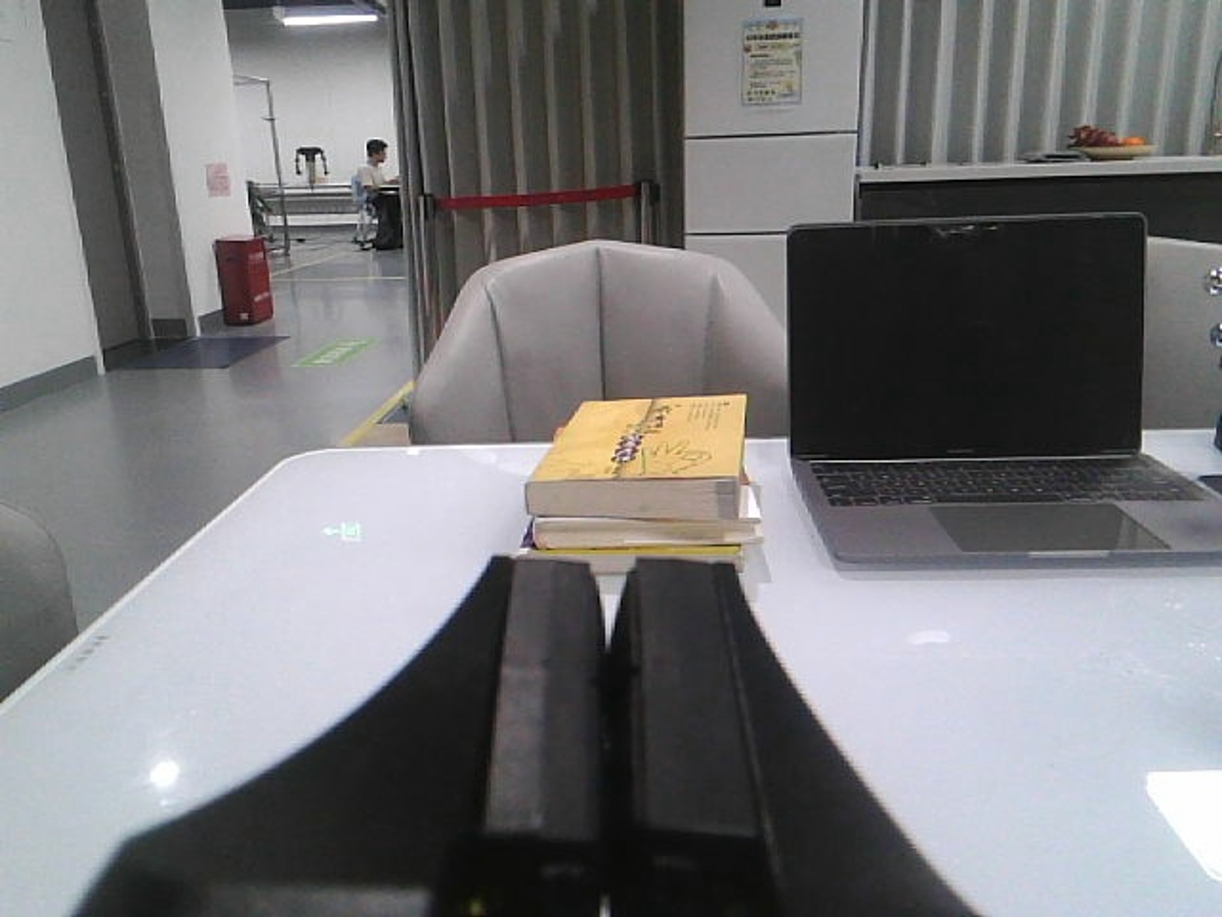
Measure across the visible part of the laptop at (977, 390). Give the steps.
Physical size ≈ 29.7 cm
Edge pixels: (791, 394), (1141, 387)
Size in the image = sqrt((1141 - 791)^2 + (394 - 387)^2) = 350 px
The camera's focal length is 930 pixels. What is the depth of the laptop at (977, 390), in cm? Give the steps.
Depth = focal length * physical size / size in the image = 930 * 29.7 / 350 = 78.9 cm
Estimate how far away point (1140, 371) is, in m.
0.810
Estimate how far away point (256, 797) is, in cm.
7.0
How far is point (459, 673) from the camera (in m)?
0.092
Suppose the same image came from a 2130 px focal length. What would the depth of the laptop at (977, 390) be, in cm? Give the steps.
Depth = focal length * physical size / size in the image = 2130 * 29.7 / 350 = 180.7 cm
